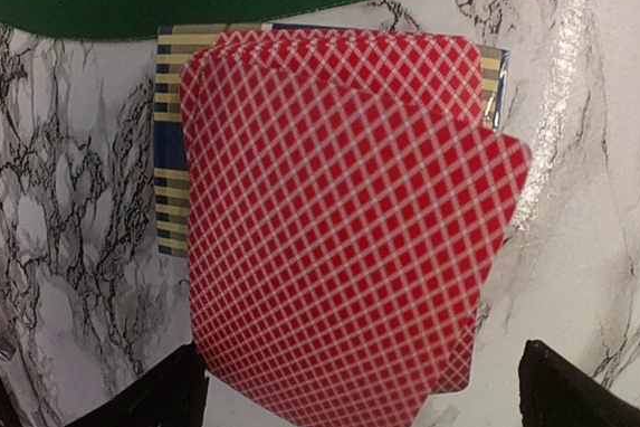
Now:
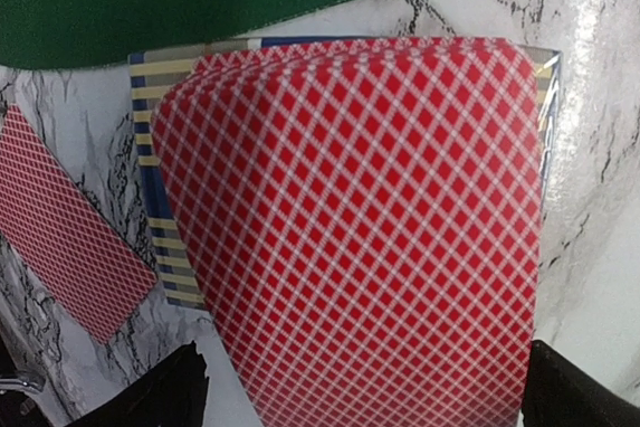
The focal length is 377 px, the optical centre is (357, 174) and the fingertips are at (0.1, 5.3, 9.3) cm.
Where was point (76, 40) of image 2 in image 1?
[103, 15]
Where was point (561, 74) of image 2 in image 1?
[508, 69]
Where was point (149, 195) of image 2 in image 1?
[158, 148]
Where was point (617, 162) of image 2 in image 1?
[562, 155]
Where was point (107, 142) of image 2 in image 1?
[118, 108]
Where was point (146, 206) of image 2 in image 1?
[154, 159]
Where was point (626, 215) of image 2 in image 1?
[572, 204]
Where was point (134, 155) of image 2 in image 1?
[143, 120]
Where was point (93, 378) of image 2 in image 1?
[65, 346]
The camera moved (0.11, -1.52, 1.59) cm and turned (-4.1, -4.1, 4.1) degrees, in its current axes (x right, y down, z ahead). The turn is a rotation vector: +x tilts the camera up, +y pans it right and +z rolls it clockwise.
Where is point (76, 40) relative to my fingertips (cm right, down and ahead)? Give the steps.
Match in image 1: (103, 15)
Lens distortion: large, but it mostly cancels out here
Without the rotation = (103, 15) rotated by (4.1, 4.1, -4.1) degrees = (122, 8)
Disparity in x = 122 - 76 = 46 px
Pixels from centre = 122 - 357 = -235 px
Depth = (focal length * move right - pixels from centre * move ahead) / disparity = (377 * 0.11 - (-235) * 1.59) / 46 = (41.47 - (-373.65)) / 46 = 415.12 / 46 = 9.0 cm
Right of the camera: about -8.8 cm
Down from the camera: about -4.2 cm
Offset = (right, down, depth) - fingertips = (-8.8, -4.2, 9.0) - (0.1, 5.3, 9.3) = (-8.9, -9.5, -0.3) cm
Between the fingers? no
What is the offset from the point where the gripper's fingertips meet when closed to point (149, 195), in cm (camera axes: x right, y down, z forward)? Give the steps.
Match in image 1: (158, 148)
Lens distortion: large, but it mostly cancels out here
Without the rotation = (158, 148) rotated by (4.1, 4.1, -4.1) degrees = (188, 135)
Disparity in y = 135 - 195 = -60 px
Pixels from centre = 135 - 174 = -39 px
Depth = (focal length * move down - pixels from centre * move ahead) / disparity = (377 * (-1.52) - (-39) * 1.59) / (-60) = (-573.04 - (-62.01)) / (-60) = -511.03 / (-60) = 8.5 cm
Right of the camera: about -5.3 cm
Down from the camera: about 0.5 cm
Offset = (right, down, depth) - fingertips = (-5.3, 0.5, 8.5) - (0.1, 5.3, 9.3) = (-5.4, -4.8, -0.8) cm
Between the fingers? no
